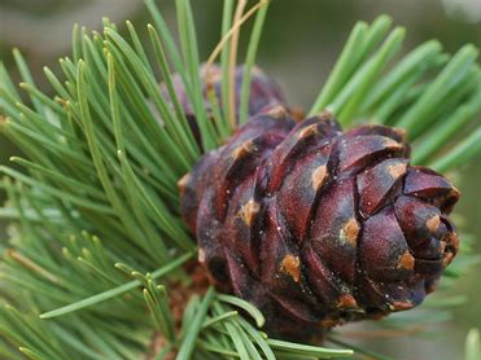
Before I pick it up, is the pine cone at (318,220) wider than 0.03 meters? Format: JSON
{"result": true}
